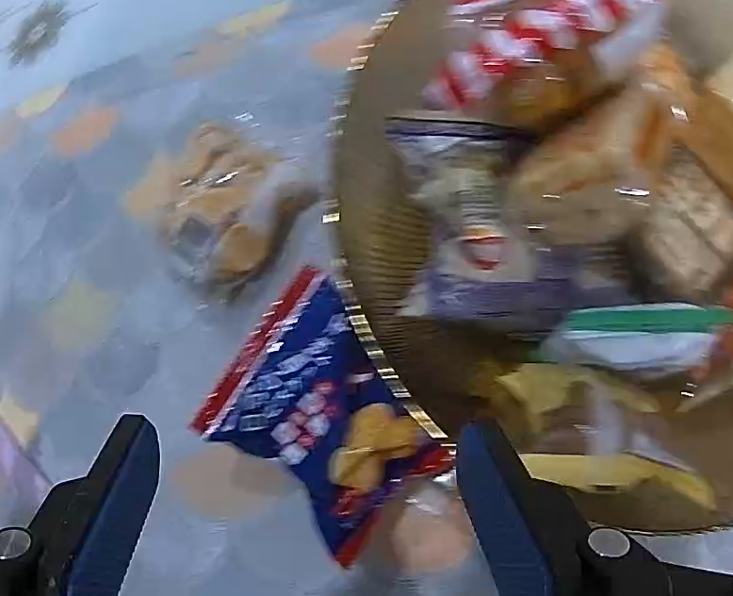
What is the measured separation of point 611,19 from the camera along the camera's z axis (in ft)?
0.545

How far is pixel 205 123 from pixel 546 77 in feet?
0.646

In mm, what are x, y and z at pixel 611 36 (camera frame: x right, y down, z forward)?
(85, -86, 170)

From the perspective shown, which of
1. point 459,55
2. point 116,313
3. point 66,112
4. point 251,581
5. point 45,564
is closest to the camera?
point 45,564

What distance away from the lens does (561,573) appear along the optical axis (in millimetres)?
74

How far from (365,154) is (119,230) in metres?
0.175

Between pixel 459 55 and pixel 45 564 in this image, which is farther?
pixel 459 55

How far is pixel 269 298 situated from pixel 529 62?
0.176 metres

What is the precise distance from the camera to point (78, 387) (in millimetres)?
312

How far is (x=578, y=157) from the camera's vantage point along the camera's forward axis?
0.597ft

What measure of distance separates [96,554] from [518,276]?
174mm

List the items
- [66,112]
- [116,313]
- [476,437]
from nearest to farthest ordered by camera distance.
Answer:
[476,437], [116,313], [66,112]

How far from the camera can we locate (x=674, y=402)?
0.212m

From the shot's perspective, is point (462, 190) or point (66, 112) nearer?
point (462, 190)

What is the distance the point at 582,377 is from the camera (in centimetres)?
19.9

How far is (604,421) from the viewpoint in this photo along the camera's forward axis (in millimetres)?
178

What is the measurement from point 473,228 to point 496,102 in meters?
0.048

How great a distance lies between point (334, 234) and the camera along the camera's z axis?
226 millimetres

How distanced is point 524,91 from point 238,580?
0.256 metres

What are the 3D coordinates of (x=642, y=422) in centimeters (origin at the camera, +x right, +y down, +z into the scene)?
(9.5, 4.3, 18.2)

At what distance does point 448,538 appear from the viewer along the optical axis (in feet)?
0.816

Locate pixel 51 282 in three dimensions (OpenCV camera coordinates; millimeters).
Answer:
(-201, -9, 334)
